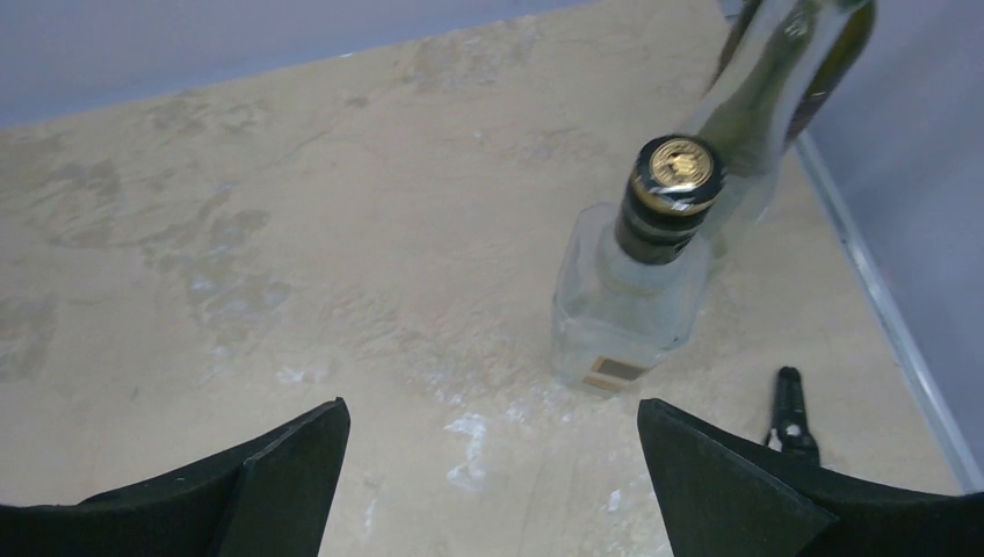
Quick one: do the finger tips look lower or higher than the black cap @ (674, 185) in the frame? The finger tips are lower in the frame.
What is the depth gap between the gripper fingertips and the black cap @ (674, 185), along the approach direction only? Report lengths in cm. That'd be 5.2 centimetres.
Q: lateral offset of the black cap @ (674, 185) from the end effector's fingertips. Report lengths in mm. 57 millimetres to the right, approximately.
